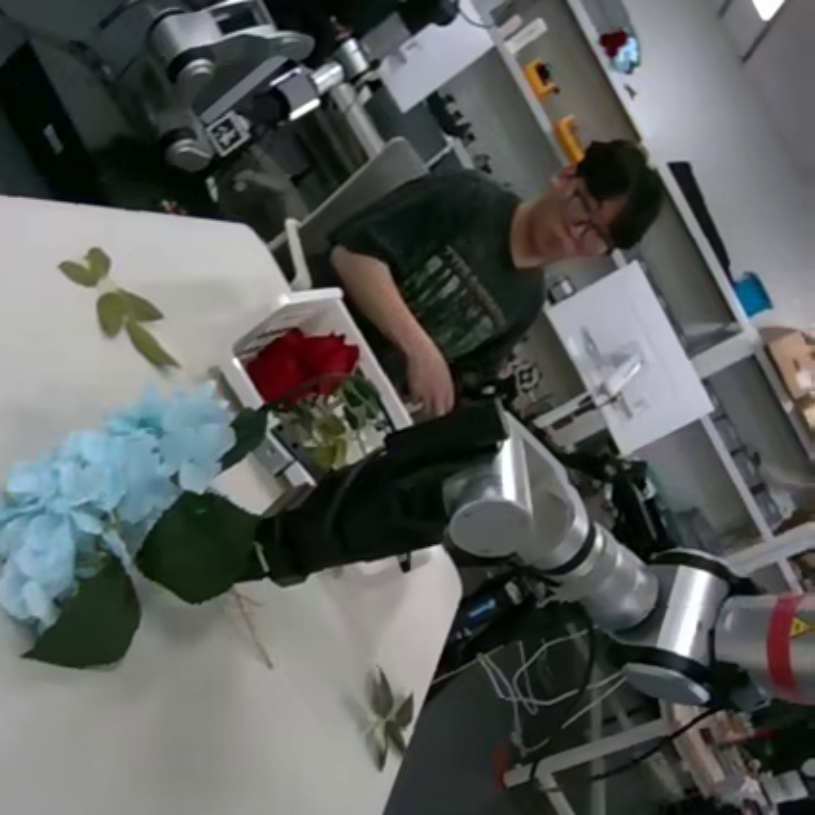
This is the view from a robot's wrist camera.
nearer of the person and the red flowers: the red flowers
